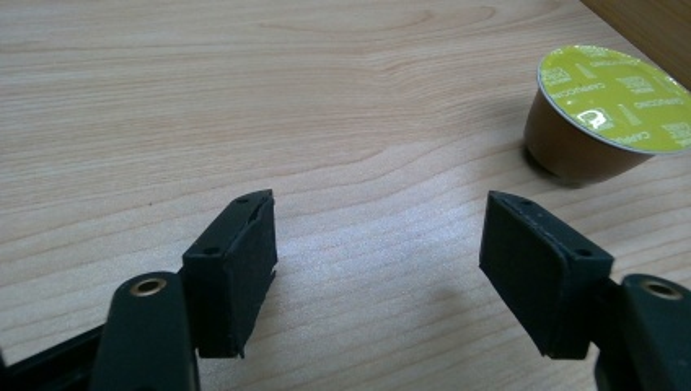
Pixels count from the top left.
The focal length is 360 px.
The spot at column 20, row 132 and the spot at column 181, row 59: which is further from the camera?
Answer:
Probably the spot at column 181, row 59.
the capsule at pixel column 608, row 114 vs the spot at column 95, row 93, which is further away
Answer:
The spot at column 95, row 93 is more distant.
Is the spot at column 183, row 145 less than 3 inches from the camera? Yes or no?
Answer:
no
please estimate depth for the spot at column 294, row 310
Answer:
The spot at column 294, row 310 sits about 4.2 inches away.
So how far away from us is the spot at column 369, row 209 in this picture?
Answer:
Roughly 5.1 inches.
